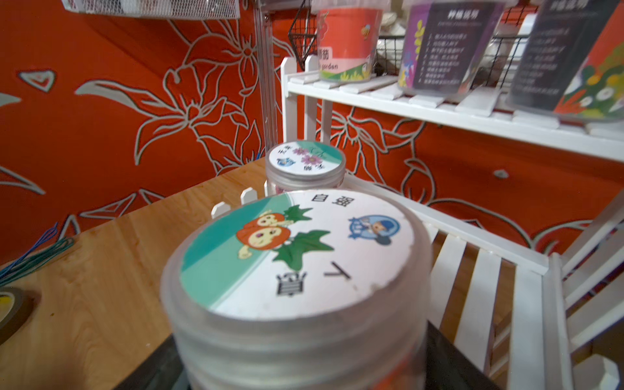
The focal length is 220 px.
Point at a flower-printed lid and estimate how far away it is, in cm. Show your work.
Pixel: (300, 157)
Opposite edges: (268, 158), (344, 158)
Span in pixels = 344 - 268 = 76 px
Physical span ~ 7.7 cm
Distance from the camera = focal length * physical span / span in pixels = 220 * 7.7 / 76 = 22.3 cm
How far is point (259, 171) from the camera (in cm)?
66.4
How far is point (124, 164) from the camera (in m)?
0.52
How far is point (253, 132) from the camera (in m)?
0.74
